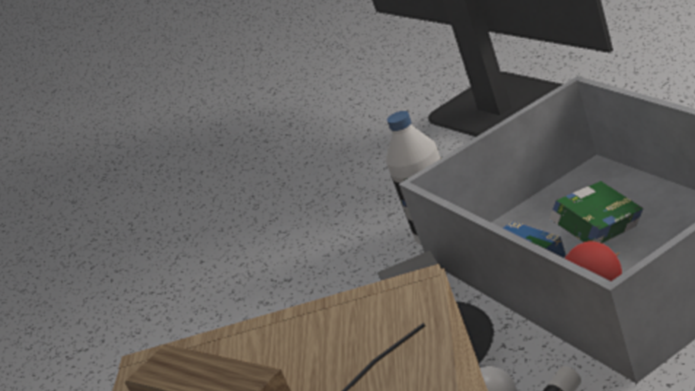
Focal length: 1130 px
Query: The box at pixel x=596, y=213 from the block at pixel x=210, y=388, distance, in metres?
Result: Roughly 0.66 m.
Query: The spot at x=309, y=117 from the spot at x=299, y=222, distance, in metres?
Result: Roughly 0.37 m.
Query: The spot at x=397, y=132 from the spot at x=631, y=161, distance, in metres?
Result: Roughly 0.32 m.
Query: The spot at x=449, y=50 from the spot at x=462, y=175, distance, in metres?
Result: Roughly 0.66 m.
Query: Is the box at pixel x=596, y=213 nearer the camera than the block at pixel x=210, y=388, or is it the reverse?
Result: The block.
